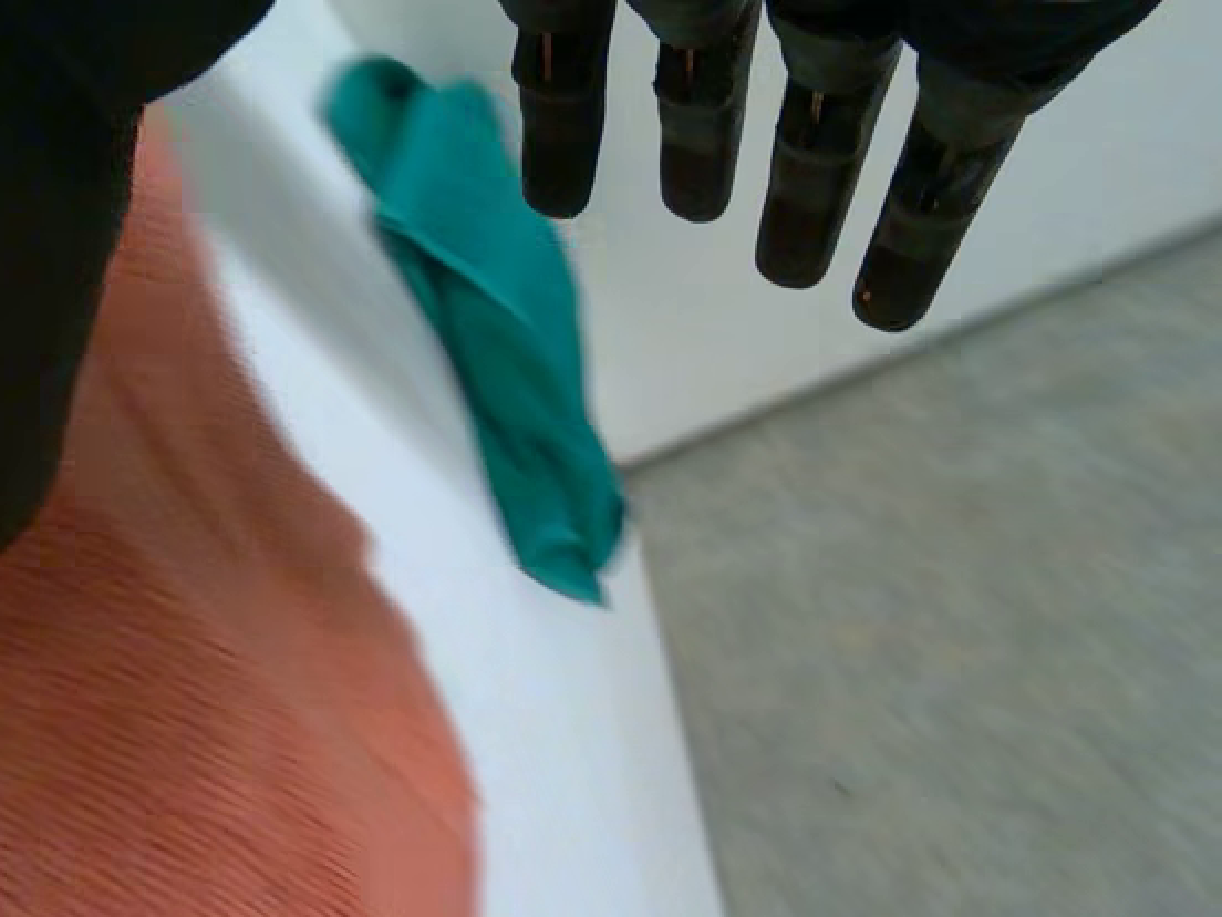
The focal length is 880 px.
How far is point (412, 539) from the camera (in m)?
0.345
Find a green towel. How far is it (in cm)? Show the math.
Pixel: (483, 266)
Opposite edges: (390, 60), (608, 560)
Span in the image = √((608 − 390)² + (560 − 60)²) = 545 px
True span ≈ 30.8 cm
Distance = focal length × true span ÷ span in the image = 880 × 30.8 ÷ 545 = 49.7 cm
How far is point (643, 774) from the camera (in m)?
0.525
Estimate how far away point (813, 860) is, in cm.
57.8
